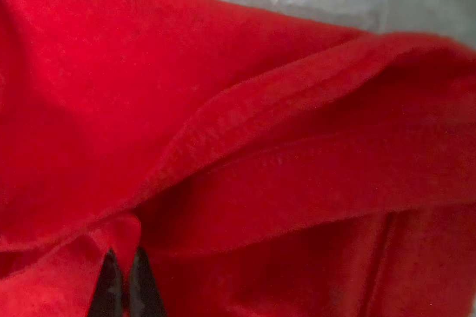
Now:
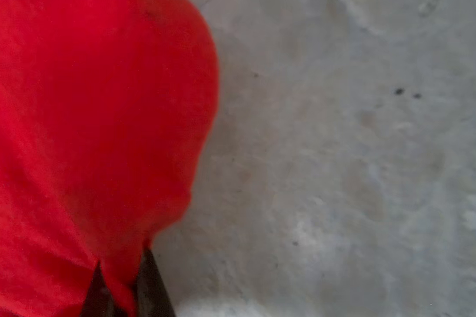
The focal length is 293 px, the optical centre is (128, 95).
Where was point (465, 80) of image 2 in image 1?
out of view
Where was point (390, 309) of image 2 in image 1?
out of view
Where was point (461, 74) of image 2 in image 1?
out of view
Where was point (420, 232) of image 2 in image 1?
out of view
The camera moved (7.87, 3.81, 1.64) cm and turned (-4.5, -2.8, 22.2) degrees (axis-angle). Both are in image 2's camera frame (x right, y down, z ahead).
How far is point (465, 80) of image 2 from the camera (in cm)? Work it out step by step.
Match in image 1: out of view, so can't triangulate
Depth ≈ 7.0 cm
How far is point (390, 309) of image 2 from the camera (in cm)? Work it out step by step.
Match in image 1: out of view, so can't triangulate
Depth ≈ 8.2 cm
